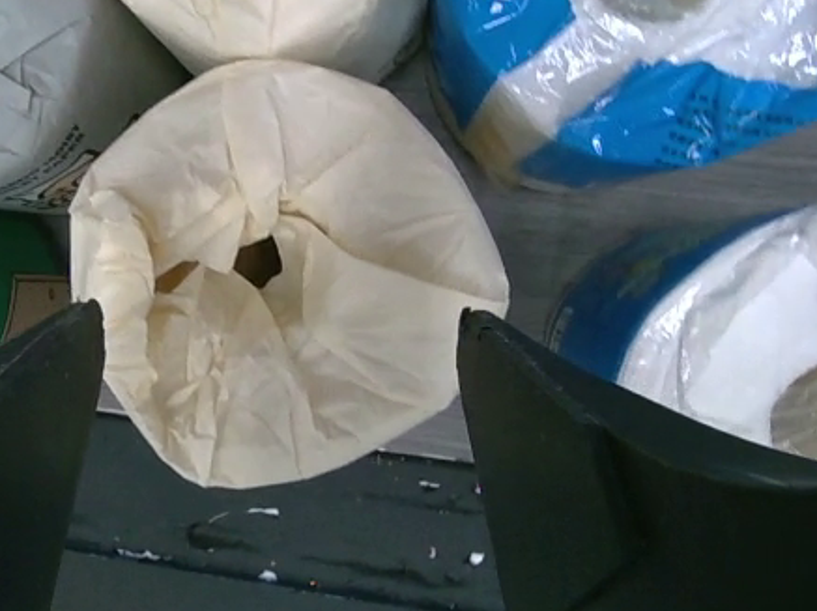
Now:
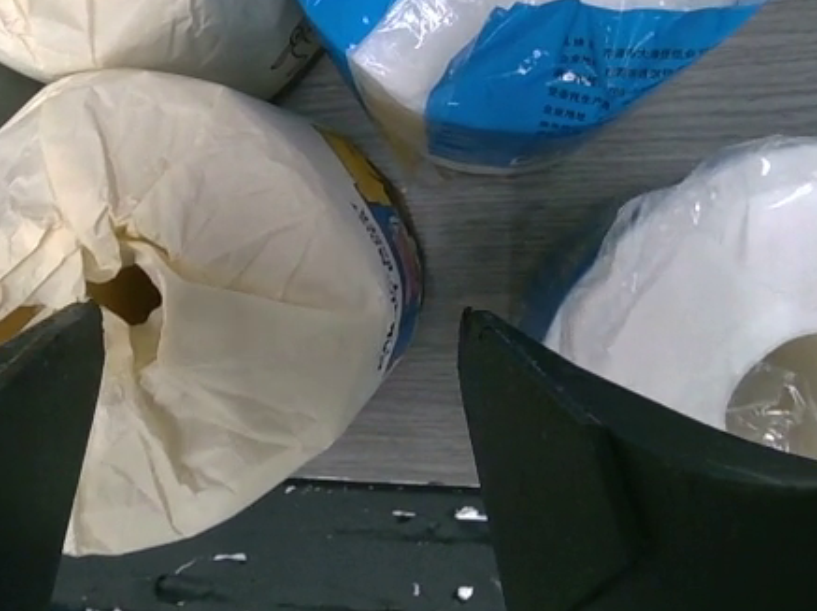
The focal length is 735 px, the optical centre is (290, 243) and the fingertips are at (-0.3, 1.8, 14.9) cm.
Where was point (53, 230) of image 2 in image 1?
[227, 197]
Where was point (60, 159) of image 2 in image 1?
[241, 136]
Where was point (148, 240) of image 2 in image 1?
[306, 216]
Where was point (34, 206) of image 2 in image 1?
[212, 173]
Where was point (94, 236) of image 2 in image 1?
[263, 206]
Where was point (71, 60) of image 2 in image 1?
[249, 47]
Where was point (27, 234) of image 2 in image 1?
[203, 197]
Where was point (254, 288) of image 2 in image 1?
[406, 268]
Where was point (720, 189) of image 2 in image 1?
[811, 232]
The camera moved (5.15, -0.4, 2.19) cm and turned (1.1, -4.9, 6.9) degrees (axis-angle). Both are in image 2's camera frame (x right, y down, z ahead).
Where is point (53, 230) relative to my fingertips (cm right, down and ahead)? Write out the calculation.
In image 1: (227, 197)
Lens distortion: small
Corrected for the turn = (227, 197) rotated by (-1.1, 4.9, -6.9) degrees = (286, 215)
Disparity in x = 286 - 53 = 233 px
Pixels from centre = 286 - 290 = -4 px
Depth = (focal length * move right - pixels from centre * move ahead) / disparity = (735 * 5.15 - (-4) * 2.19) / 233 = (3785.25 - (-8.76)) / 233 = 3794.01 / 233 = 16.3 cm
Right of the camera = (x - centre x) * depth / focal length = (53 - 290) * 16.3 / 735 = -5.3 cm
Down from the camera = (y - centre y) * depth / focal length = (230 - 243) * 16.3 / 735 = -0.3 cm
From the fingertips = (right, down, depth) - fingertips = (-5.3, -0.3, 16.3) - (-0.3, 1.8, 14.9) = (-5.0, -2.1, 1.4) cm
Between the fingers? no
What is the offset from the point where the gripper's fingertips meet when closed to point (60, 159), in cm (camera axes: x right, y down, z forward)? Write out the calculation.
In image 1: (241, 136)
Lens distortion: small
Corrected for the turn = (241, 136) rotated by (-1.1, 4.9, -6.9) degrees = (292, 153)
Disparity in x = 292 - 60 = 232 px
Pixels from centre = 292 - 290 = 2 px
Depth = (focal length * move right - pixels from centre * move ahead) / disparity = (735 * 5.15 - 2 * 2.19) / 232 = (3785.25 - 4.38) / 232 = 3780.87 / 232 = 16.3 cm
Right of the camera = (x - centre x) * depth / focal length = (60 - 290) * 16.3 / 735 = -5.1 cm
Down from the camera = (y - centre y) * depth / focal length = (159 - 243) * 16.3 / 735 = -1.9 cm
From the fingertips = (right, down, depth) - fingertips = (-5.1, -1.9, 16.3) - (-0.3, 1.8, 14.9) = (-4.8, -3.7, 1.4) cm
Between the fingers? no
